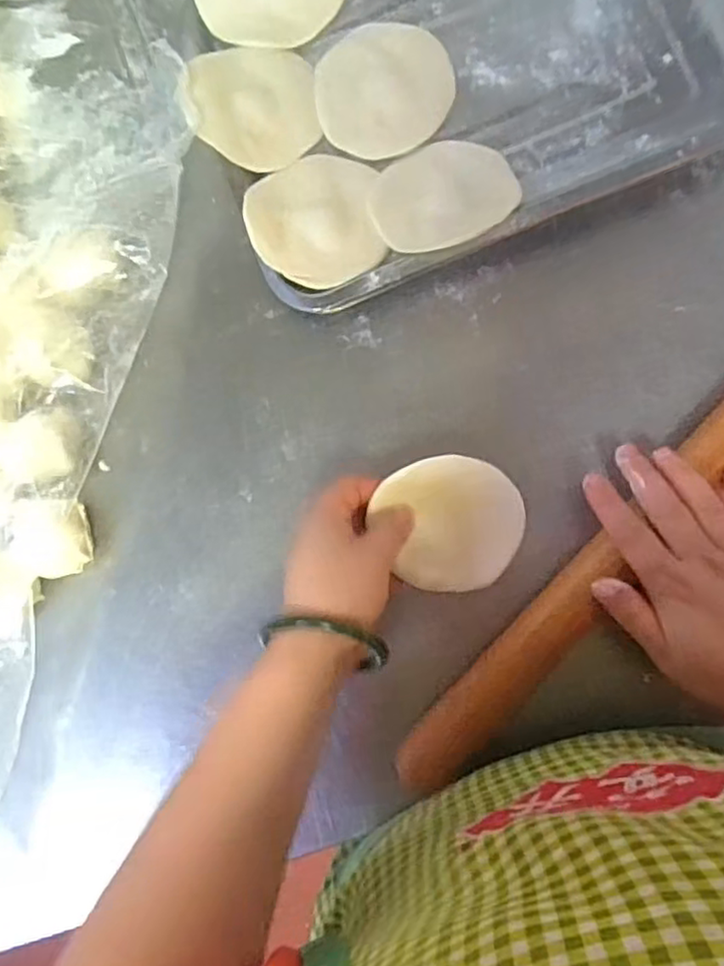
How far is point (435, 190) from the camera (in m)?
0.425
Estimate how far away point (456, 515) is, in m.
0.398
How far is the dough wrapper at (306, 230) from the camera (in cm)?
43.5
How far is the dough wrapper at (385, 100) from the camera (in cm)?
45.4
